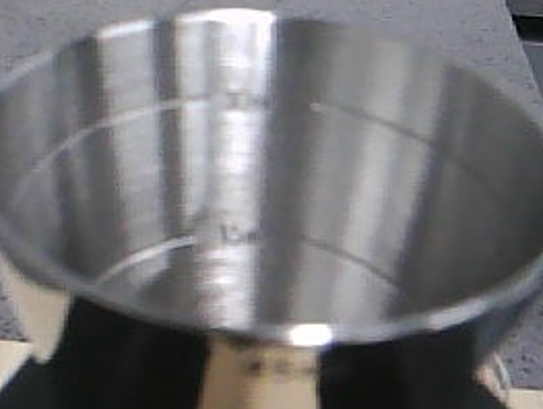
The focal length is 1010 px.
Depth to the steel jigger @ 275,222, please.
Close to 12 cm.

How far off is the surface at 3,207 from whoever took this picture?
I'd estimate 9 cm.

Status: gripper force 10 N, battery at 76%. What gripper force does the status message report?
10 N

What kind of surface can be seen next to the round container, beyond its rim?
A speckled grey surface

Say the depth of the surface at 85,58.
10 cm.

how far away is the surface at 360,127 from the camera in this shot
11 cm from the camera.

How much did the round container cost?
Can't tell from the photo

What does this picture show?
A close-up, slightly blurry view into a shiny metal measuring cup with marked lines inside, with a speckled grey surface behind it.

